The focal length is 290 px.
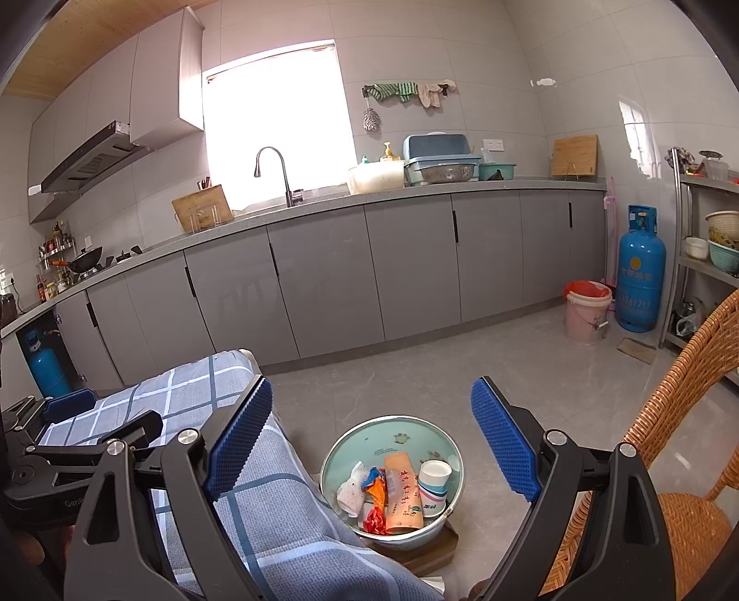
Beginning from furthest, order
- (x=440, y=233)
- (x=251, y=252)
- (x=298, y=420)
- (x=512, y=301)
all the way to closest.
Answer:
(x=512, y=301), (x=440, y=233), (x=251, y=252), (x=298, y=420)

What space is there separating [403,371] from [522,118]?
2.031 m

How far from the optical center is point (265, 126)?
143.5 centimetres

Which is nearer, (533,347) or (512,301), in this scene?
(533,347)

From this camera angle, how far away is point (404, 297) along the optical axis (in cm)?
132.2

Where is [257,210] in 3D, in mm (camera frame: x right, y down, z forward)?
(-690, -571, 1595)

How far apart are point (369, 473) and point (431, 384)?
735 mm

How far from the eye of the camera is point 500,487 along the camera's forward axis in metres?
0.602

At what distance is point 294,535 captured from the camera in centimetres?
19.4

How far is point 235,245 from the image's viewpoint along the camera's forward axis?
1124mm

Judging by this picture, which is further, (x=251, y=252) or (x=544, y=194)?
(x=544, y=194)

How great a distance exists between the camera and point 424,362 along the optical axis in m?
1.291

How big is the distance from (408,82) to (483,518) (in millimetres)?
2139

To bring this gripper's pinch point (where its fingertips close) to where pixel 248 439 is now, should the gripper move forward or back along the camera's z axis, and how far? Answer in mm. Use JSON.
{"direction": "back", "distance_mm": 38}

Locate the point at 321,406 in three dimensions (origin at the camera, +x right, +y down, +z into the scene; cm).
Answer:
(-20.3, 42.4, 111.6)

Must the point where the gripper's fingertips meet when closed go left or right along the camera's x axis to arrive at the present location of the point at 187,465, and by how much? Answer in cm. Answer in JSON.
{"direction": "left", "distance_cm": 5.3}

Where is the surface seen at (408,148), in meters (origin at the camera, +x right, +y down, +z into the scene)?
(0.216, -0.864, 1.417)

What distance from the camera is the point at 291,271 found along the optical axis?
1202mm

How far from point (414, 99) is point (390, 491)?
1.986 m

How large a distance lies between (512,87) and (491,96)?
10.91 inches

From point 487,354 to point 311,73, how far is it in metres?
1.958

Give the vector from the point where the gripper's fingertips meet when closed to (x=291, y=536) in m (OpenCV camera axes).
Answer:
(-0.075, 0.181, 0.063)

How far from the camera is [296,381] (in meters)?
1.308

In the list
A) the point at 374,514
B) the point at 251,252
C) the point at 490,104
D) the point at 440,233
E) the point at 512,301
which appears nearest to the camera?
the point at 374,514

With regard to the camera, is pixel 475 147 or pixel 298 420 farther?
pixel 475 147

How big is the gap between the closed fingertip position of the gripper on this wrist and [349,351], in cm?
127.6

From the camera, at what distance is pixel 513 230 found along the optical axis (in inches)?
50.87
